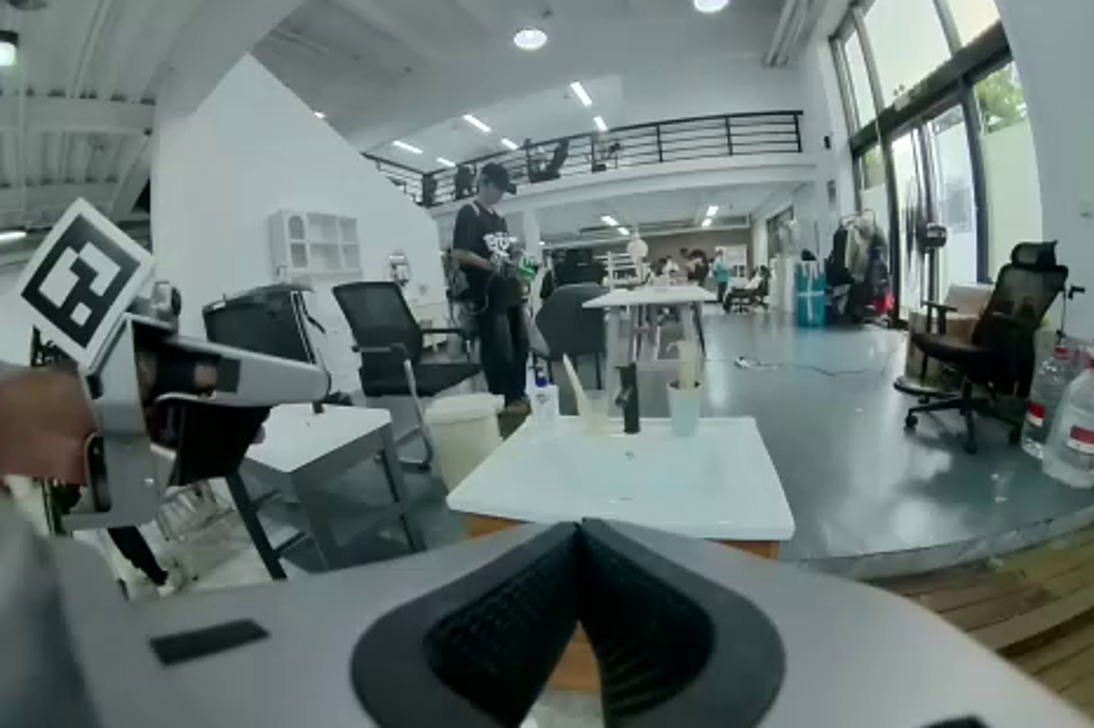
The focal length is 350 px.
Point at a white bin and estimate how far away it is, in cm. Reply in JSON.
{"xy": [463, 421], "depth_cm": 129.1}
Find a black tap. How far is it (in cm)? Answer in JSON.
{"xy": [625, 400], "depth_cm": 83.2}
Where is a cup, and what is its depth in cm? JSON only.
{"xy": [681, 398], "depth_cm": 78.4}
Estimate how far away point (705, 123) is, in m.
5.46
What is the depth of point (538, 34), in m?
4.35
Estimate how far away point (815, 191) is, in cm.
498.4
